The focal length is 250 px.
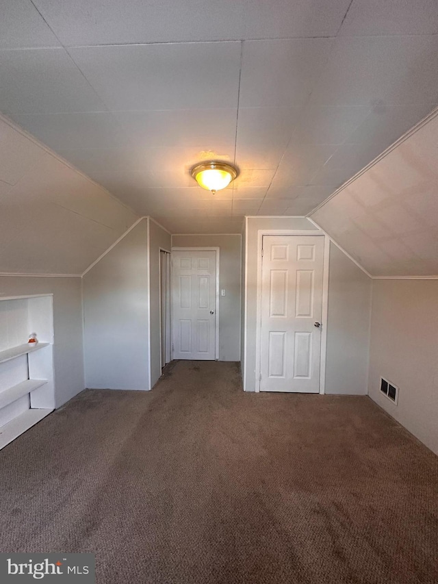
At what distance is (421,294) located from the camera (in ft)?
7.72

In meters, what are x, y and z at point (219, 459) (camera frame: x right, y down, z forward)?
(0.00, 1.40, 2.05)

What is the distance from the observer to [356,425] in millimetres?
2545

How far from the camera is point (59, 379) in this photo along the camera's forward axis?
2891 mm

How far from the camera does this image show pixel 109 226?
2.78m

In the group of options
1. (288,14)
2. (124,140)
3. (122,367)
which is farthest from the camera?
(122,367)

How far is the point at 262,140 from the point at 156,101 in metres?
0.62

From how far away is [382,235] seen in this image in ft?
7.18

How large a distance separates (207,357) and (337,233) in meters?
2.99

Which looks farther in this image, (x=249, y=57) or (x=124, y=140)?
(x=124, y=140)

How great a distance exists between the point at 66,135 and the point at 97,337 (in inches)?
101

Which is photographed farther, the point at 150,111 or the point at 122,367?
the point at 122,367

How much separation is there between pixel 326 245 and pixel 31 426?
3.84 metres

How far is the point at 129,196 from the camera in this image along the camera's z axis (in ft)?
7.78

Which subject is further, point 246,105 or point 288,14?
point 246,105

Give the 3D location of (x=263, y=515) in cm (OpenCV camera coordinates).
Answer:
(28, 141, 155)

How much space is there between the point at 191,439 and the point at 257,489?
0.77m

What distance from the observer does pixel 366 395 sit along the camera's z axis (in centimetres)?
318

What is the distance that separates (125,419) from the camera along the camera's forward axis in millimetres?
2631

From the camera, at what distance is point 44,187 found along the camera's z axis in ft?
5.62

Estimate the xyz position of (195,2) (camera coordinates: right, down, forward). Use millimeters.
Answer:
(-71, -875, 741)

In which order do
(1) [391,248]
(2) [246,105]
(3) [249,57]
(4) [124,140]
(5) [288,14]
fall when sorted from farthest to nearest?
(1) [391,248] → (4) [124,140] → (2) [246,105] → (3) [249,57] → (5) [288,14]

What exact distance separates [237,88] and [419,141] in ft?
3.31
